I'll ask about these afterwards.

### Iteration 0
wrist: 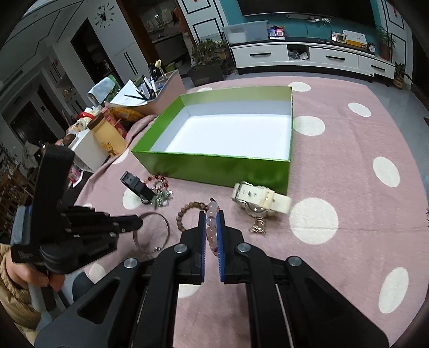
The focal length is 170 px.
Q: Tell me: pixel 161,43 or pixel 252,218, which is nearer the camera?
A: pixel 252,218
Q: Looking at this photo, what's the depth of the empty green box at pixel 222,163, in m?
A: 0.213 m
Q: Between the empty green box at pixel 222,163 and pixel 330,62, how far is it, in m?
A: 1.891 m
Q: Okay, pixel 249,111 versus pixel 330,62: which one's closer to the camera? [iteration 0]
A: pixel 249,111
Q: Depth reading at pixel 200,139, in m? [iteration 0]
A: 0.359 m

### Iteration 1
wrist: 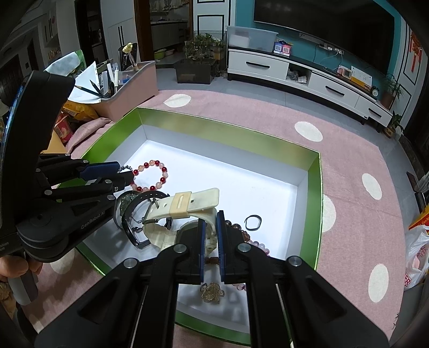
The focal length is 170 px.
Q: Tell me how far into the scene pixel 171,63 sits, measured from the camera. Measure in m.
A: 2.152 m
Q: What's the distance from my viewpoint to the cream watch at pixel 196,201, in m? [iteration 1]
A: 0.109 m

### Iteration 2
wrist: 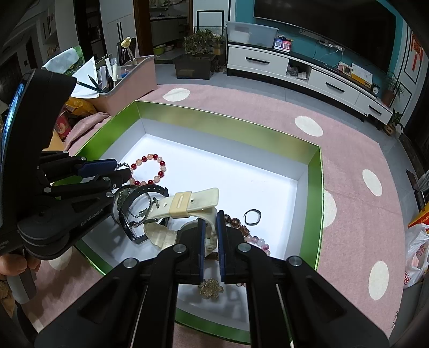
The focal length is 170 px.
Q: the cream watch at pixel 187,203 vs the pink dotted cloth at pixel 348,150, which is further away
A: the pink dotted cloth
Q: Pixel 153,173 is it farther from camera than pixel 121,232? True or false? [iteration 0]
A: true
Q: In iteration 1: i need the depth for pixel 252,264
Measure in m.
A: 0.065 m
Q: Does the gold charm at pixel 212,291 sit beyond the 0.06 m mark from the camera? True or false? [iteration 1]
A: true
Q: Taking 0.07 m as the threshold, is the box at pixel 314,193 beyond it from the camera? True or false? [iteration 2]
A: true
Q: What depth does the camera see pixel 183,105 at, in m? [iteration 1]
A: 0.369 m
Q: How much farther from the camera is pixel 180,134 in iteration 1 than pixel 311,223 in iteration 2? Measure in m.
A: 0.112 m
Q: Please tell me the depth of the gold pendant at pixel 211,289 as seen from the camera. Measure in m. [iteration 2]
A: 0.131 m
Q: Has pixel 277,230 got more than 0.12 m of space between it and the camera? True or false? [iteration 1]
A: true
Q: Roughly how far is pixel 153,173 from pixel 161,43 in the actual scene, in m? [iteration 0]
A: 3.262 m
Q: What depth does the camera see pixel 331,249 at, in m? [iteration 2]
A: 0.158 m
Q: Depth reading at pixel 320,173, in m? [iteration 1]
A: 0.148 m
